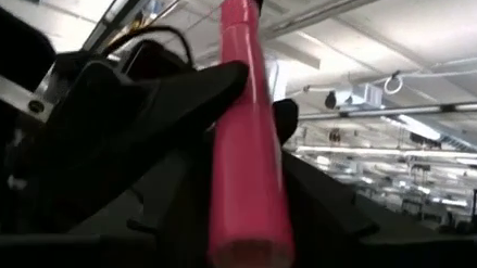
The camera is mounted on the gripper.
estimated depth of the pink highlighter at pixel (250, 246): 0.069 m
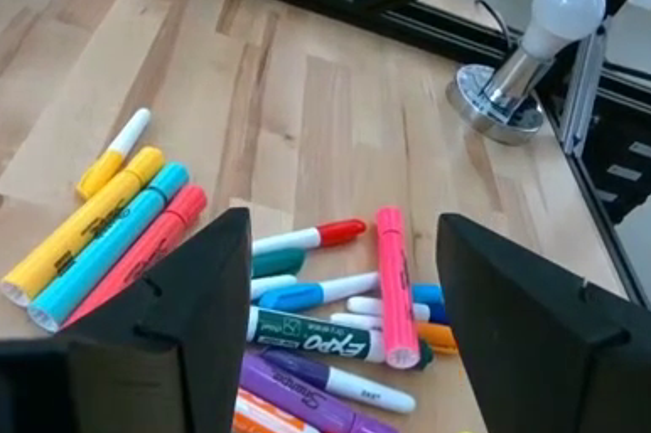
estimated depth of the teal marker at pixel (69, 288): 0.258 m
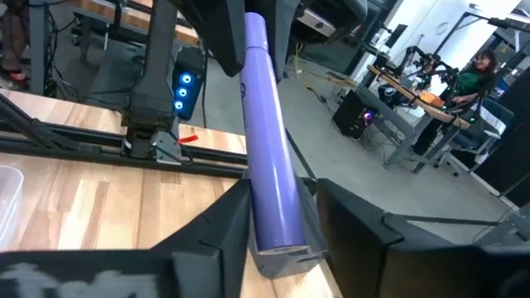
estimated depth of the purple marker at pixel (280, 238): 0.087 m
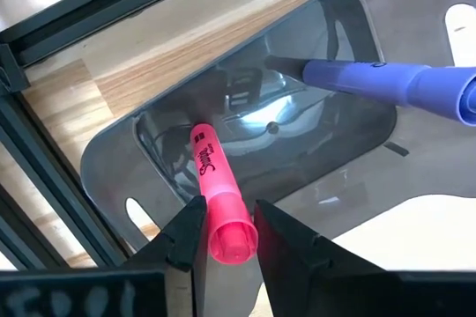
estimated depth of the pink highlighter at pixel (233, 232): 0.099 m
